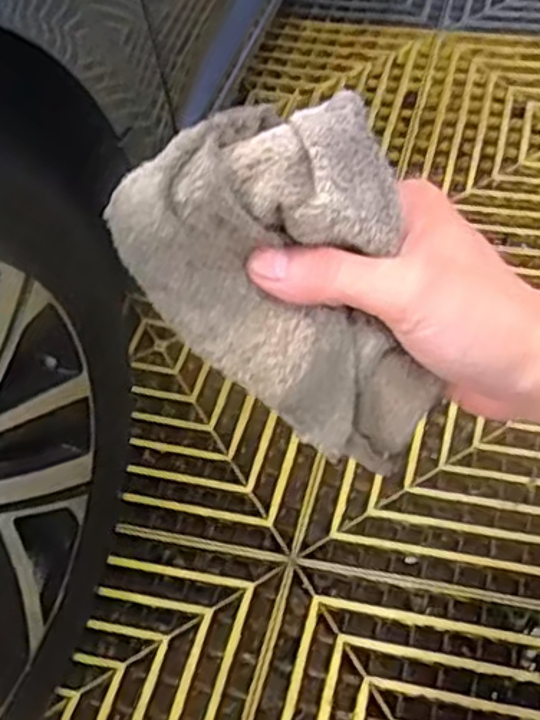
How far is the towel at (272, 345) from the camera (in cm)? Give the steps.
Opposite edges: (223, 110), (381, 474)
Physical size ≈ 15.8 cm
Size in pixels = √((381 - 223)² + (474 - 110)²) = 397 px
Focal length ≈ 850 px
Depth = focal length · physical size / size in pixels = 850 · 15.8 / 397 = 33.8 cm
